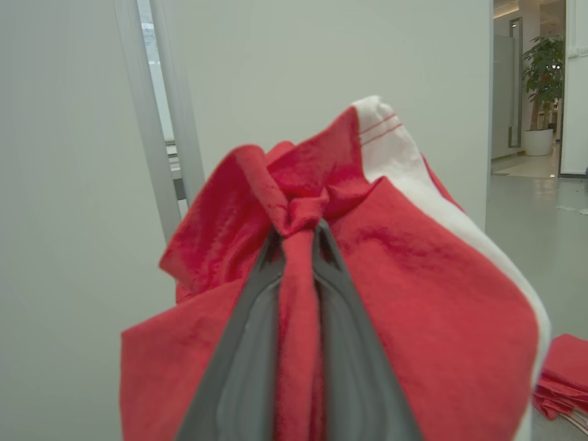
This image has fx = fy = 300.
Q1. From the camera's point of view, which is nearer: the surface at (534, 227) or the surface at (46, 360)? Reply in plain English.
A1. The closer one is the surface at (46, 360).

Q2. depth from camera for the surface at (259, 58)
Reply in plain English.
A2. About 0.56 m.

Q3. Checking: how far is the surface at (11, 127) from my camera right now? Reply in plain English.
A3. 0.38 m or so.

Q4. Let me know the depth of the surface at (569, 111). Reply in plain English.
A4. About 3.21 m.

Q5. Range to the surface at (587, 35)? Reply in plain English.
A5. It's about 2.88 m away.

Q6. Find the distance between the surface at (587, 17) and the camera. Reply in plain English.
A6. Close to 2.83 m.

Q7. What is the true 3D distance from the surface at (587, 35) to the surface at (587, 17)? Reply in plain English.
A7. The distance is about 0.17 m.

